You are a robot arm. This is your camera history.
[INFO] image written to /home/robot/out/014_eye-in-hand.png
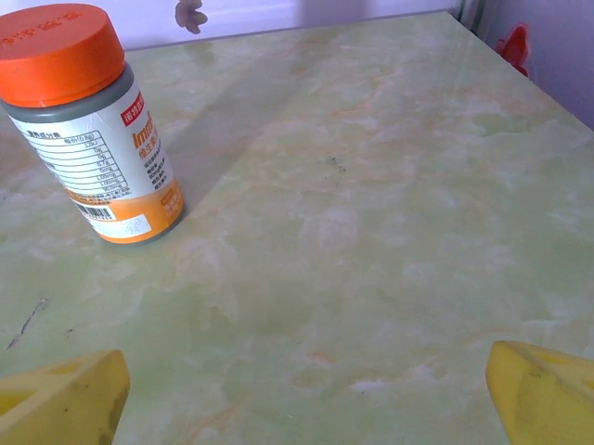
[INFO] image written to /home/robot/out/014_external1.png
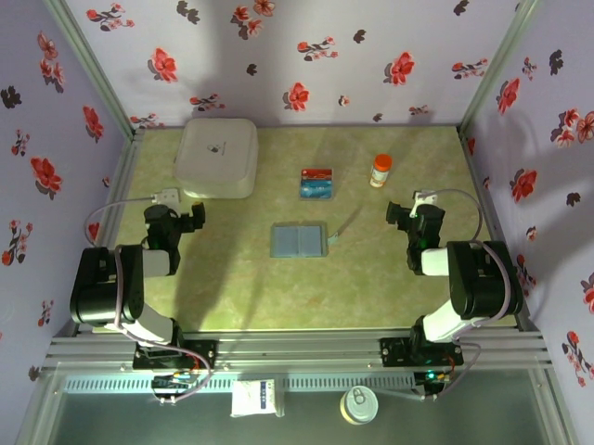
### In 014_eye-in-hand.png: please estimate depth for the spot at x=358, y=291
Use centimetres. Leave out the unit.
18

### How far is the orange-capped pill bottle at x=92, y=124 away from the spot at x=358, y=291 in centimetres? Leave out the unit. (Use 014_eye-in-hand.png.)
14

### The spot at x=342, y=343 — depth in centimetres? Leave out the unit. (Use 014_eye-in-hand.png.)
16

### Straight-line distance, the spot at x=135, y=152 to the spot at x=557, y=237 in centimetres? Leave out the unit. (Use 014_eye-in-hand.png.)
22

